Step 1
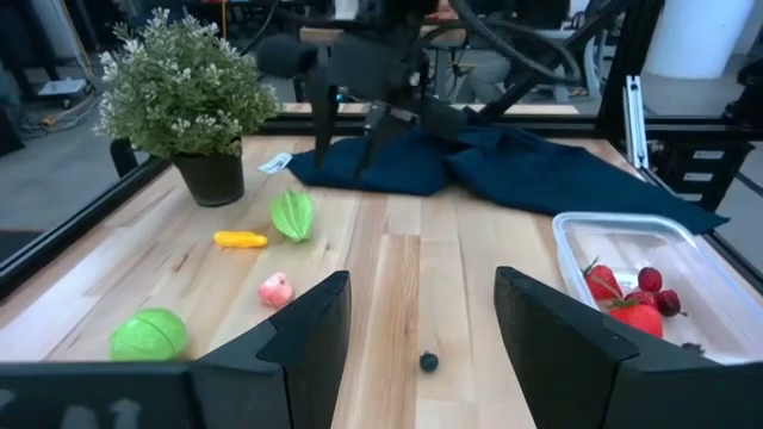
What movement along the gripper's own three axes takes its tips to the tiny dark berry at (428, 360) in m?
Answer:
Right by 0.023m, down by 0.152m and forward by 0.149m.
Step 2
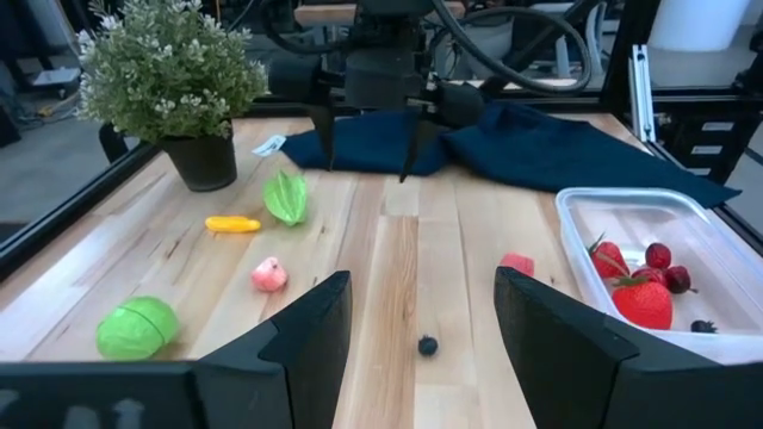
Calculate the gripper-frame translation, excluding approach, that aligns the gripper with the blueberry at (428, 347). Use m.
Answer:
Right by 0.022m and down by 0.134m.
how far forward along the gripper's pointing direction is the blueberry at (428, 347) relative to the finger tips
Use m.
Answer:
0.142m.
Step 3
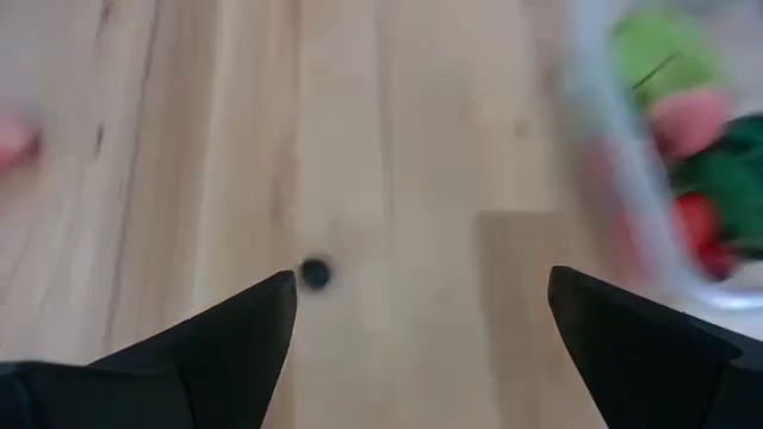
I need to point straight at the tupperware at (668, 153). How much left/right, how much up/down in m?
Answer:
Right by 0.131m and up by 0.020m.
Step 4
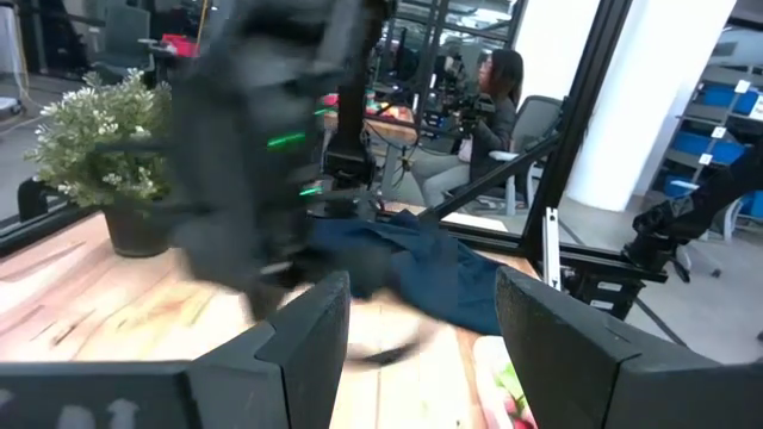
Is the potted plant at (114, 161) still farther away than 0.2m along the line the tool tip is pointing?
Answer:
Yes.
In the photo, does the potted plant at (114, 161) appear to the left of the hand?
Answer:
Yes.
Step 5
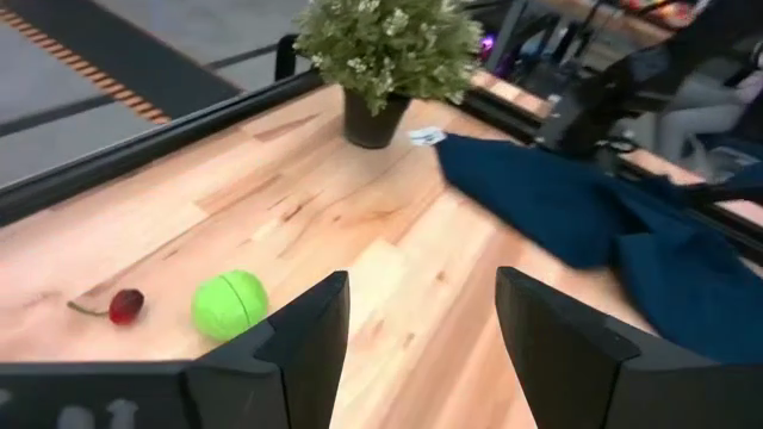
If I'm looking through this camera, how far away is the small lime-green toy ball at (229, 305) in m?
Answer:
0.262m.
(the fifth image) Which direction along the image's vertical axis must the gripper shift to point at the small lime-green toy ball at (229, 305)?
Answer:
Down.
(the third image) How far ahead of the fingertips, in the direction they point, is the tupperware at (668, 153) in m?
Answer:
0.095m.
